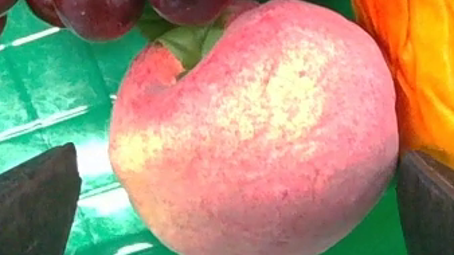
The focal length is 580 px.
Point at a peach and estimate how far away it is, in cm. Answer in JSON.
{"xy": [255, 138], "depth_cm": 12.6}
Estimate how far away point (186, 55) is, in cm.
13.7
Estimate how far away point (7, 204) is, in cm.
10.8
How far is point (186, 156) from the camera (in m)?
0.129
